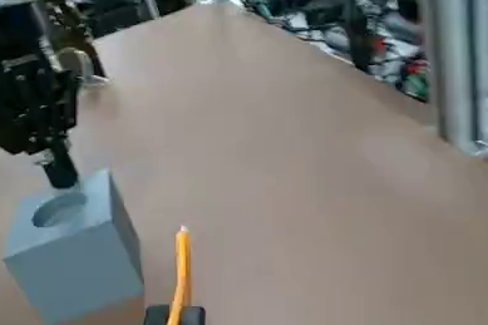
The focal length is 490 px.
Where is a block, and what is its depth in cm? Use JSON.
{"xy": [72, 256], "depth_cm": 37.9}
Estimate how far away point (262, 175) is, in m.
0.53
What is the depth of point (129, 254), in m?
0.40
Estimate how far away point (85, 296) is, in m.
0.40
